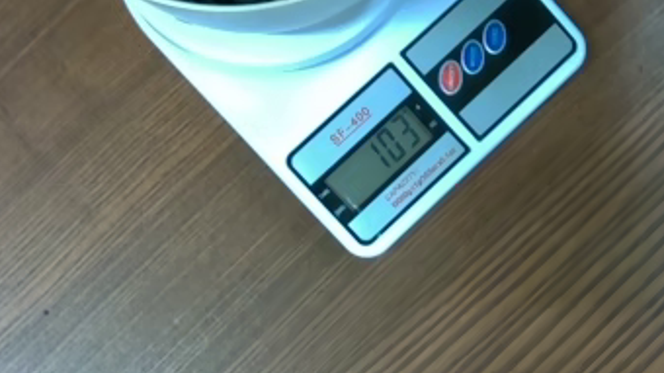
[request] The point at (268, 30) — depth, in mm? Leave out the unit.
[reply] 257
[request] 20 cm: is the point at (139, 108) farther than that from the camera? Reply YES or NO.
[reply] YES.
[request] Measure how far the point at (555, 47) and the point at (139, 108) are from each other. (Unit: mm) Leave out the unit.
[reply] 204
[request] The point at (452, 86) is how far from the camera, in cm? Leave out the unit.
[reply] 29.6
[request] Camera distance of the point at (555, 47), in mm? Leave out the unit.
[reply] 296
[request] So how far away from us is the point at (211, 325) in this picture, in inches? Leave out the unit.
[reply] 12.2
